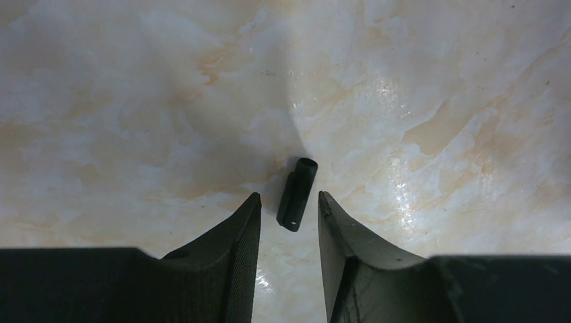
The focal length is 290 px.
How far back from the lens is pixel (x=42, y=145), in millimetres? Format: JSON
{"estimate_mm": 119}
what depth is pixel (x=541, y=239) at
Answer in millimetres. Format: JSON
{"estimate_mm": 248}
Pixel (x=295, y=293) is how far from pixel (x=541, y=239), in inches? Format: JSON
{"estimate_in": 8.6}
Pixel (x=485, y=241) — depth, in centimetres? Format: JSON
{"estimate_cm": 22.9}
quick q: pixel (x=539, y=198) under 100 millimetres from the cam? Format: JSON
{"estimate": false}
